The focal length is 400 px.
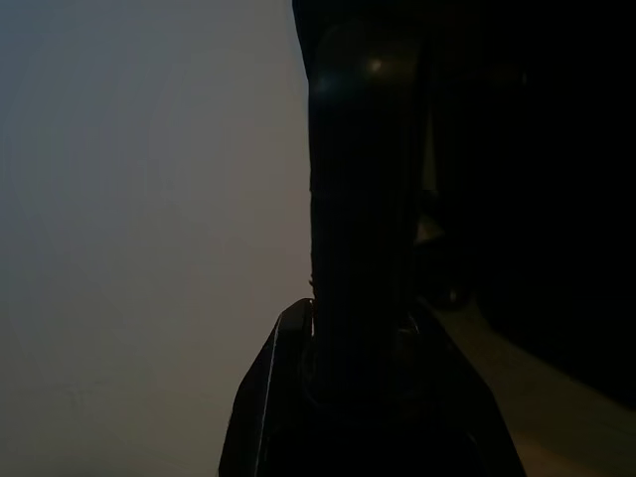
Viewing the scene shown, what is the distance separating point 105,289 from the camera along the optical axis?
12.35 inches

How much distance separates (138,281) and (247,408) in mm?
277

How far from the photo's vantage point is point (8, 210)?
0.973 ft

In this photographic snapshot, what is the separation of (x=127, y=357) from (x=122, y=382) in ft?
0.076

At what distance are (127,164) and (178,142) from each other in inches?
1.61

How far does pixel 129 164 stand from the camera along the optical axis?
288 mm

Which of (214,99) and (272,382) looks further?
(214,99)

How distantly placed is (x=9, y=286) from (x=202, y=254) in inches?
6.08

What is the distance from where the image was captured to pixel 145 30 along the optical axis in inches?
10.25

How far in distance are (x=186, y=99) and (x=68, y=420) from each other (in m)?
0.287

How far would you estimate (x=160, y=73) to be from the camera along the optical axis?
10.56 inches

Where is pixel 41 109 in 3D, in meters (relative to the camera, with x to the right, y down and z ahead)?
(-0.191, -0.085, 0.276)

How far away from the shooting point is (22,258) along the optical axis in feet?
1.006

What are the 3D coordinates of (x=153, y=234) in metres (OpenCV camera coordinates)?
(-0.124, 0.000, 0.302)

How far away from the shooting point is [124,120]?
0.914 ft

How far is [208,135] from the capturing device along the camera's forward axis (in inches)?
11.09

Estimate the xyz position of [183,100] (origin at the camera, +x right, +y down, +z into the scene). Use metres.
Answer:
(-0.092, -0.091, 0.274)

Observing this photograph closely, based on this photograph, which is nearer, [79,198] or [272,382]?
[272,382]

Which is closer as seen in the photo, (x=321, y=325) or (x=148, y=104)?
(x=321, y=325)

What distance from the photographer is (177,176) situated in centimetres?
29.1

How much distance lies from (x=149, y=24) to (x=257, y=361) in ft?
0.859
